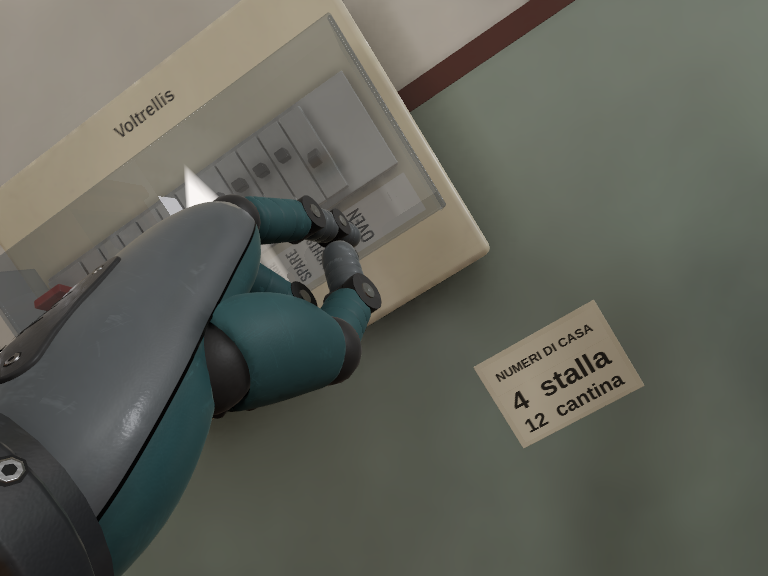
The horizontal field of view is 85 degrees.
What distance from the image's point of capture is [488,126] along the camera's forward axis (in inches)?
14.01

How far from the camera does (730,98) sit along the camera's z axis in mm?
337

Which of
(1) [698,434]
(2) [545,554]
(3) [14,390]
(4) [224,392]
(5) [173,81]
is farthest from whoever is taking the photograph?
(2) [545,554]

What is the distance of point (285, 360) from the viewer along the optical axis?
0.10 m

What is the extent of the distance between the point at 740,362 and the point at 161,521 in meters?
0.45

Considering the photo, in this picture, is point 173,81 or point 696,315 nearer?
point 173,81

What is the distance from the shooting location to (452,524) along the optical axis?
0.40 metres

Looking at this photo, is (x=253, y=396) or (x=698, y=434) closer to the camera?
(x=253, y=396)

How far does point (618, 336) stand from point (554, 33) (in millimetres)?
259

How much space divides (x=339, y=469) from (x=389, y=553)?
3.87 inches

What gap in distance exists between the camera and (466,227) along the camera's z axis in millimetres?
294

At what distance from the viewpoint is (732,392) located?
14.38 inches

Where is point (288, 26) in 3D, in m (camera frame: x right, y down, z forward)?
(-0.065, -0.178, 0.288)

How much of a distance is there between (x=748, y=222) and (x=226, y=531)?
555 mm

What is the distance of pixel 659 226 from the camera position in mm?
354

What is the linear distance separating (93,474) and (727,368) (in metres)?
0.46

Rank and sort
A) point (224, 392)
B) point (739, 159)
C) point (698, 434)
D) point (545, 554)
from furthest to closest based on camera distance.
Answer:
point (545, 554), point (698, 434), point (739, 159), point (224, 392)

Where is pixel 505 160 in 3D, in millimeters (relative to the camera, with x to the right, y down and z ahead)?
(103, -108, 358)

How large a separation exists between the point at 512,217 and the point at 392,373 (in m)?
0.18

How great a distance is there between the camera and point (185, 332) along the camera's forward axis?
0.09 meters

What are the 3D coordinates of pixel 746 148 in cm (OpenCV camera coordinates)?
(29.2, -11.2, 34.0)

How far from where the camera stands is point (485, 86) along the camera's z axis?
0.35m

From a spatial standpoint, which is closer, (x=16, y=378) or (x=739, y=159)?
(x=16, y=378)
